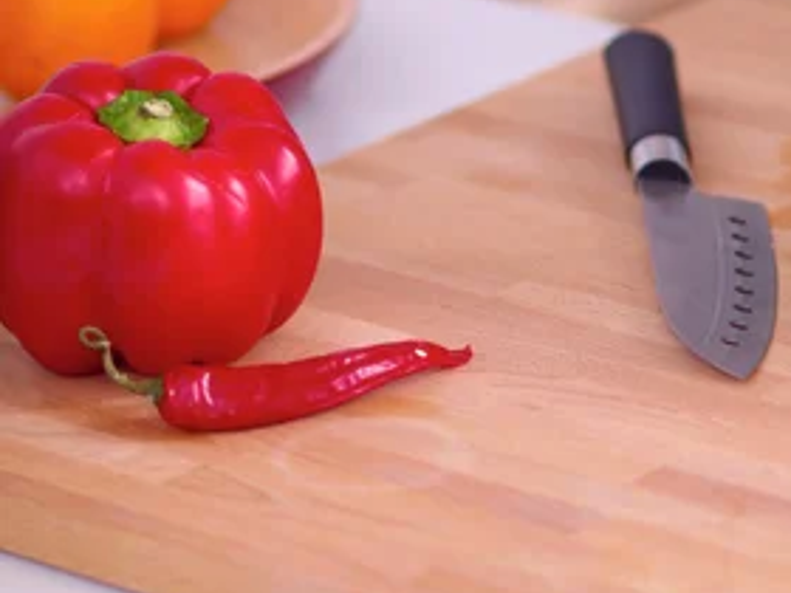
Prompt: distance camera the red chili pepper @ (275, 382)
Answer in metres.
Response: 1.44 m

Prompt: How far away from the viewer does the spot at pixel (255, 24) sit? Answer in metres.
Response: 1.79 m

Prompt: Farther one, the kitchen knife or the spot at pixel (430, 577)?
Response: The kitchen knife

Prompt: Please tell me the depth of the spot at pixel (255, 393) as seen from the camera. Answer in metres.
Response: 1.43 m

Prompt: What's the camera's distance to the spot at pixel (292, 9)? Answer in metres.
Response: 1.80 m

